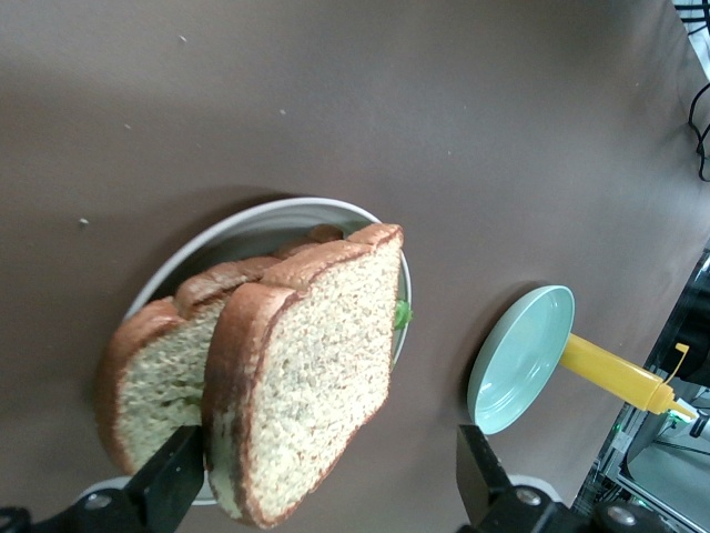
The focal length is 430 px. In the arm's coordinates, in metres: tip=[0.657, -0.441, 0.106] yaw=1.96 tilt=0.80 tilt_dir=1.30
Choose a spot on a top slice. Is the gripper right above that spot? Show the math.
Top slice: at (317, 366)
Going straight down, the gripper lands at: (309, 410)
Offset right in the image ~ 0.009 m
Offset up in the image ~ 0.015 m
Image right, in the arm's axes = (cos(yaw), sin(yaw)) = (cos(1.96), sin(1.96)) = (-0.379, 0.925)
Image up, in the arm's axes = (-sin(yaw), cos(yaw)) = (-0.925, -0.379)
Move = offset right * image right + offset up * image up = 0.009 * (-0.379, 0.925) + 0.015 * (-0.925, -0.379) = (-0.017, 0.003) m
New position = tip + move = (0.657, -0.441) + (-0.017, 0.003) = (0.640, -0.438) m
Length of the move = sqrt((-0.017)**2 + 0.003**2) = 0.017 m
Lined up (within 0.02 m)? 0.017 < 0.02, so yes
